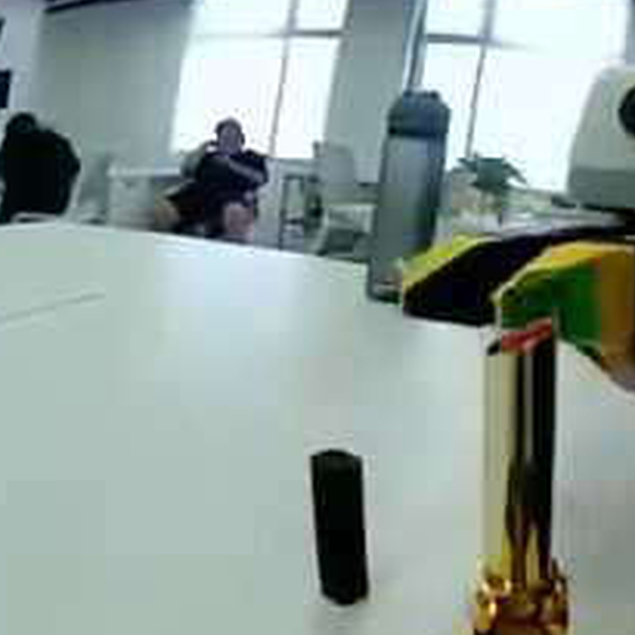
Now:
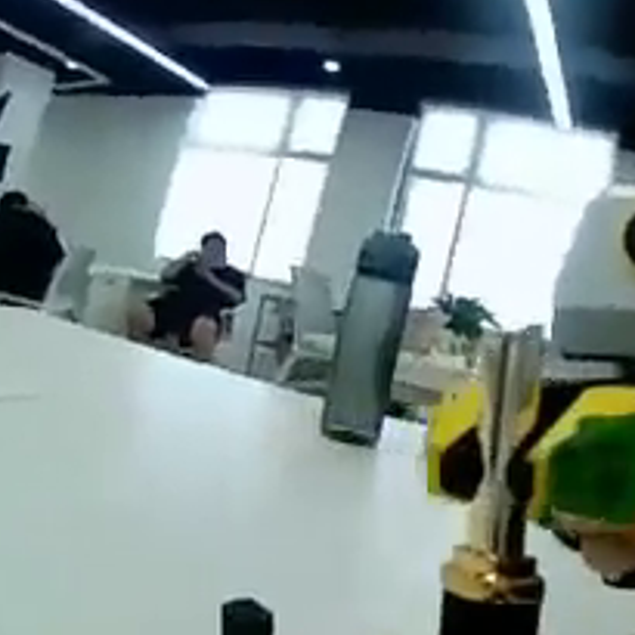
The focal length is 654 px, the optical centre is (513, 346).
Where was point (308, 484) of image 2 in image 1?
[361, 348]
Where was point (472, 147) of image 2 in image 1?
[484, 8]
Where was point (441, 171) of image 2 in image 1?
[455, 34]
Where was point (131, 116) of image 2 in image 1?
[131, 18]
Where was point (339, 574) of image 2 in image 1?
[405, 427]
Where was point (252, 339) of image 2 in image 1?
[280, 218]
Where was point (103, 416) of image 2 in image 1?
[148, 307]
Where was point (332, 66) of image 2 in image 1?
out of view
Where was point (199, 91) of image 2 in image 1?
out of view
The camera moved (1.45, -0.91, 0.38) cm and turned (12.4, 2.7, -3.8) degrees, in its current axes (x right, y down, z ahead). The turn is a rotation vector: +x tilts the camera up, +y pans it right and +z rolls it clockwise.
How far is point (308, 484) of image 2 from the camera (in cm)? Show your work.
Match in image 1: (361, 348)
Lens distortion: too large to triangulate
Depth: about 50.4 cm
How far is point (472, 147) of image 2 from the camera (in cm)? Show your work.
Match in image 1: (484, 8)
Lens distortion: too large to triangulate
Depth: about 496.2 cm
